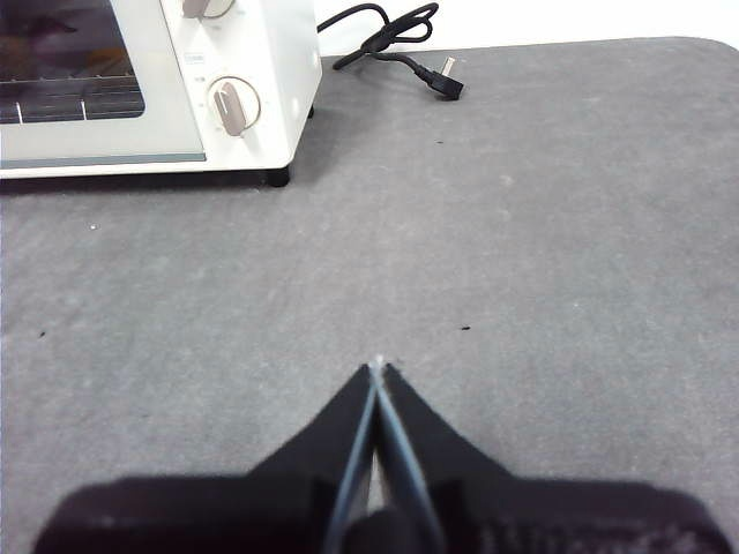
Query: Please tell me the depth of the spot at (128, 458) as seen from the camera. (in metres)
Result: The spot at (128, 458) has a depth from the camera of 0.24 m.
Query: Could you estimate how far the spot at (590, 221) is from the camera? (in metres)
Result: The spot at (590, 221) sits 0.37 m from the camera.
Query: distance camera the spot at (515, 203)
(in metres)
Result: From where the picture was taken, the spot at (515, 203) is about 0.39 m away.
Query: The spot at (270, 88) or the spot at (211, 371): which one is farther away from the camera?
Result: Of the spot at (270, 88) and the spot at (211, 371), the one farther from the camera is the spot at (270, 88).
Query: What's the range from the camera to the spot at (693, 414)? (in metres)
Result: The camera is separated from the spot at (693, 414) by 0.24 m.
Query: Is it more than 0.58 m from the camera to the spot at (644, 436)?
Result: No.
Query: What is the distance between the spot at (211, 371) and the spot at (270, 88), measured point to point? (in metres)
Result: A string stretched from the spot at (211, 371) to the spot at (270, 88) would measure 0.20 m.
